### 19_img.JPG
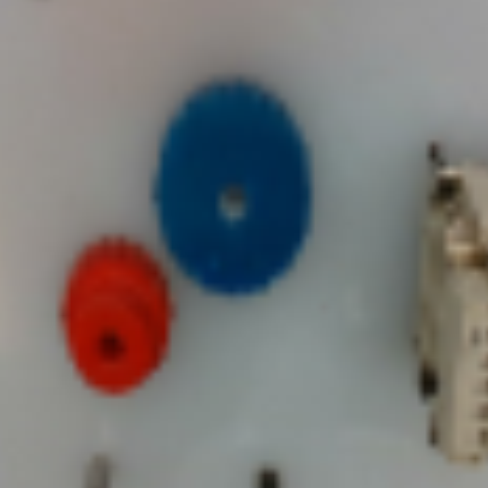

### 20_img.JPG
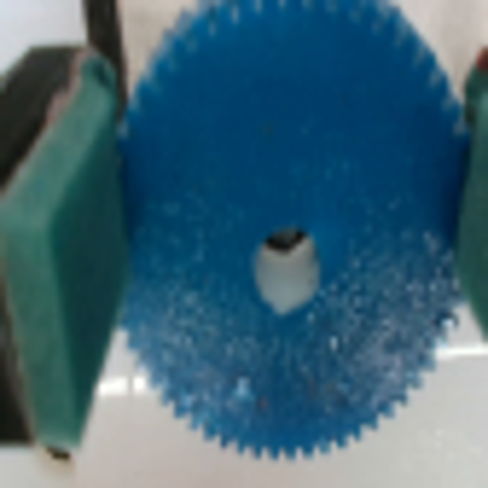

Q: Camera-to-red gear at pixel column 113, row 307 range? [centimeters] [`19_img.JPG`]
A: 28.8
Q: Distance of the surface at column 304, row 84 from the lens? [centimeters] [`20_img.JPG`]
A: 10.0
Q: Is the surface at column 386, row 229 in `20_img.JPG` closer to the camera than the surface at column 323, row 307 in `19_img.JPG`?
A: yes
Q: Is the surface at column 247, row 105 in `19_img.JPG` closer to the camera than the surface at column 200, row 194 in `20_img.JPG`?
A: no
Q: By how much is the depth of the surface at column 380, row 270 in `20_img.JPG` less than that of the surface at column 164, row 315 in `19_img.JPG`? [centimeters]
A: 18.0
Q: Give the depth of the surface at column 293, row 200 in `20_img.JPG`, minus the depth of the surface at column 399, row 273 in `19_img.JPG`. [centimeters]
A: -19.3
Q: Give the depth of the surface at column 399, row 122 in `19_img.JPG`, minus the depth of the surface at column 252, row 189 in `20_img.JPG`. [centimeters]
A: 17.3
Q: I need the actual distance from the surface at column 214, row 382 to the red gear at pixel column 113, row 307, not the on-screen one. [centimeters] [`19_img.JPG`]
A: 6.6
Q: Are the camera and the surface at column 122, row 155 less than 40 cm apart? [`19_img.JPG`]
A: yes
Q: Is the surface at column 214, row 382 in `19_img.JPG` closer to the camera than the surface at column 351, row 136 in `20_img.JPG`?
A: no
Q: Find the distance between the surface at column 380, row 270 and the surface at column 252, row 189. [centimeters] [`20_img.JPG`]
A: 4.2
